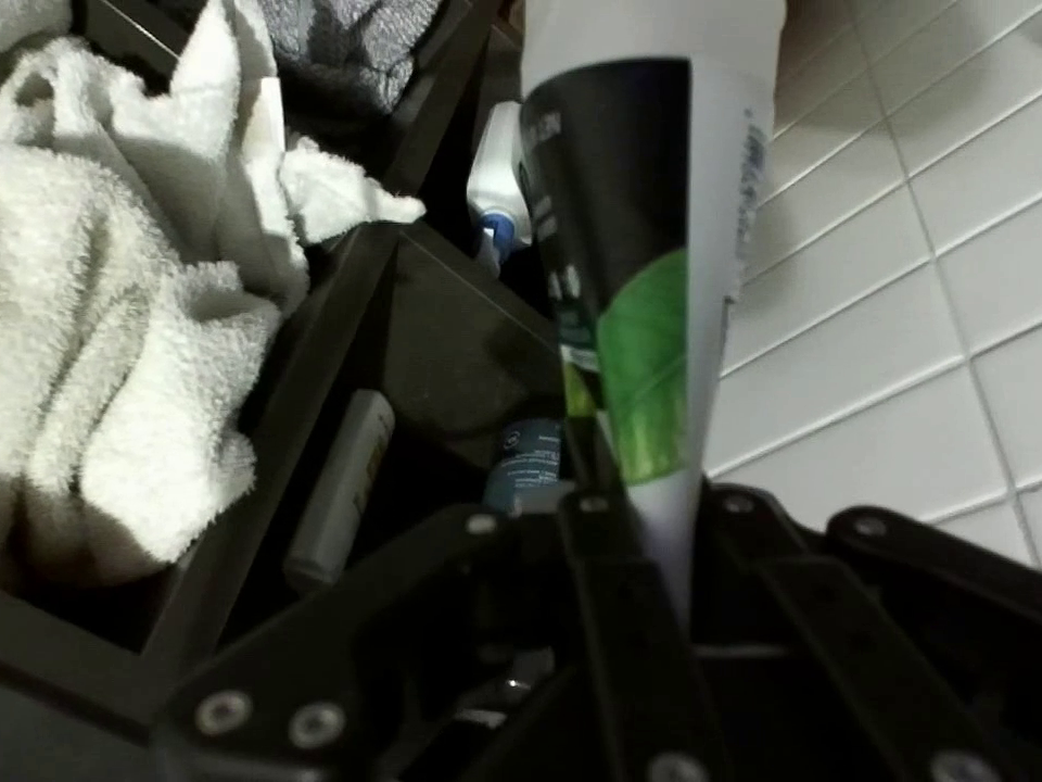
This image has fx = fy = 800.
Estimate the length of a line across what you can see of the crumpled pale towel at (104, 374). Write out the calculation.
Physical span ~ 20.3 cm
Endpoints: (104, 59), (104, 582)
Apparent span = 582 - 59 = 523 px
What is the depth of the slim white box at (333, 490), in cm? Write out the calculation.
Physical span ~ 3.0 cm
Endpoints: (316, 483), (365, 503)
Apparent span = sqrt((365 - 316)**2 + (503 - 483)**2) = 53 px
Depth = focal length * physical span / apparent span = 800 * 3.0 / 53 = 45.3 cm
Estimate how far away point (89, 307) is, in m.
0.254
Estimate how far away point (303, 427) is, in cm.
30.2
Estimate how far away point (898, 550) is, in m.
0.115
